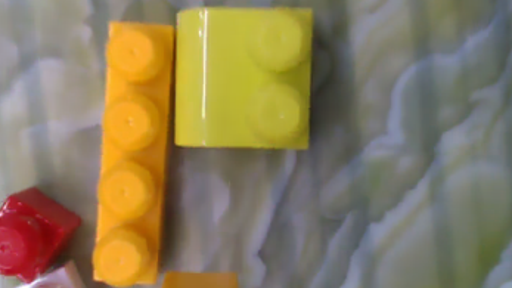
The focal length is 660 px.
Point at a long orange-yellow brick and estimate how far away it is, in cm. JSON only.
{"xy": [130, 154], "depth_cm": 31.2}
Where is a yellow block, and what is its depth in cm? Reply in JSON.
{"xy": [244, 79], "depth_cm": 29.7}
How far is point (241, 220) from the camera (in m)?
0.340
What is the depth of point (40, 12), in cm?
33.6
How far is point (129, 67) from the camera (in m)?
0.299
